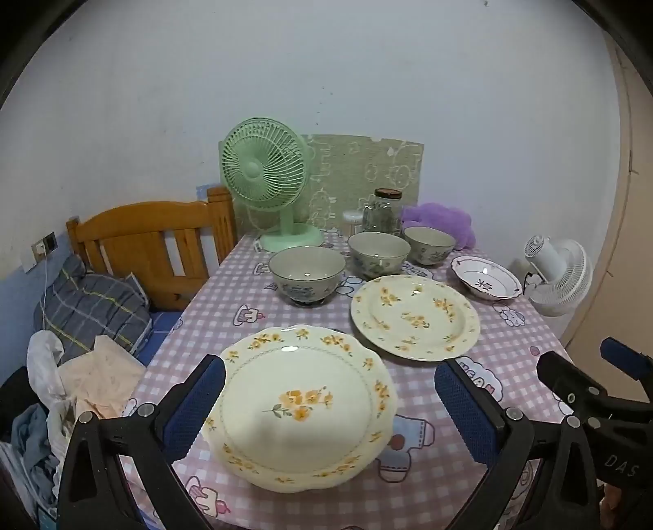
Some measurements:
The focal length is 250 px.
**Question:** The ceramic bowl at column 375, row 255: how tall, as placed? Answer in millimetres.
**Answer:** 68

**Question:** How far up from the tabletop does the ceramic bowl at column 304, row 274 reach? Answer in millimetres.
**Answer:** 71

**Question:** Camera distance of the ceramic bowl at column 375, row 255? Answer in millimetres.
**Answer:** 521

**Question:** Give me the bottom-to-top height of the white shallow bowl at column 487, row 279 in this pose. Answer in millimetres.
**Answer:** 32

